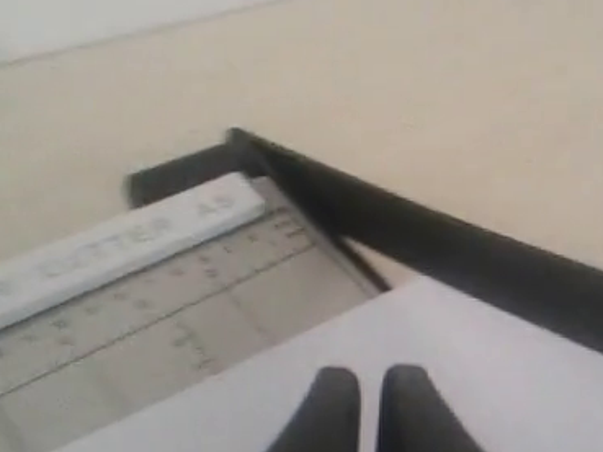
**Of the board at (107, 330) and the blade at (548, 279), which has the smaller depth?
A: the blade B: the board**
A

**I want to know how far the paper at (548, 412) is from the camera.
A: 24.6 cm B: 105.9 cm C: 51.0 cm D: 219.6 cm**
A

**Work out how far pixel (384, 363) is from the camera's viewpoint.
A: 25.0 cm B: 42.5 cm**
A

